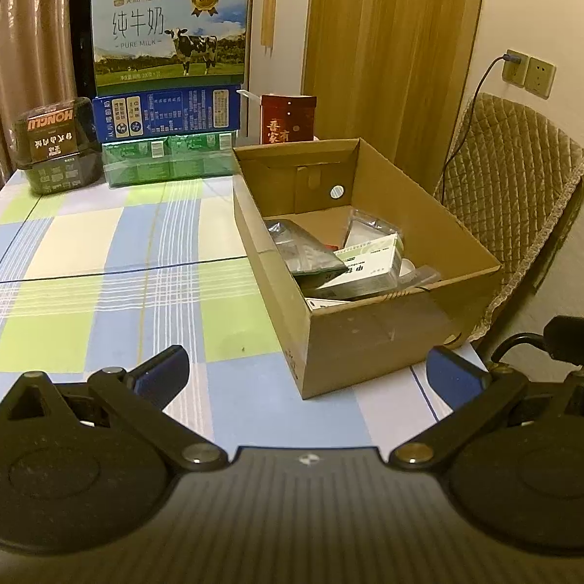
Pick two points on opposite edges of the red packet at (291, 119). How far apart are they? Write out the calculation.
Real span ≈ 9.9 cm
Edge pixels: (261, 119), (314, 119)
Span in pixels = 314 - 261 = 53 px
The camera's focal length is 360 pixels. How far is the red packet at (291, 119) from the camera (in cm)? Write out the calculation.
Distance from the camera = focal length * real span / span in pixels = 360 * 9.9 / 53 = 67.2 cm
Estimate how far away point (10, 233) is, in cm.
51.2
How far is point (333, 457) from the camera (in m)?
0.06
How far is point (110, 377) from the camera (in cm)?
8.2
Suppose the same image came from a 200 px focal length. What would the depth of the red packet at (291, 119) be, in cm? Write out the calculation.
Distance from the camera = focal length * real span / span in pixels = 200 * 9.9 / 53 = 37.4 cm
